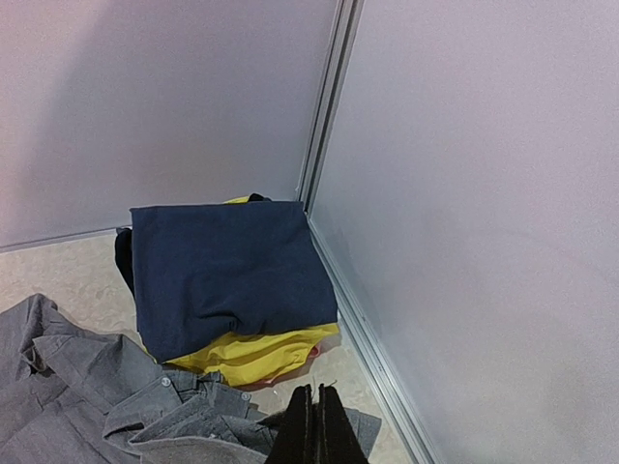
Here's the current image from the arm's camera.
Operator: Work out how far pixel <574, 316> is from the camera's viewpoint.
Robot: I'd estimate 23.3 cm.
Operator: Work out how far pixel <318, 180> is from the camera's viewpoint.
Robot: I'd estimate 68.3 cm.
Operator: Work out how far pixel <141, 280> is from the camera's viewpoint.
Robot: I'd estimate 37.9 cm.
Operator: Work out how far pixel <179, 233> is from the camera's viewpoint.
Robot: I'd estimate 44.1 cm.
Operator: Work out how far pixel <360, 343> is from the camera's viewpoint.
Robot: I'd estimate 53.3 cm.
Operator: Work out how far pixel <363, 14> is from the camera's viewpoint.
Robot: I'd estimate 44.3 cm.
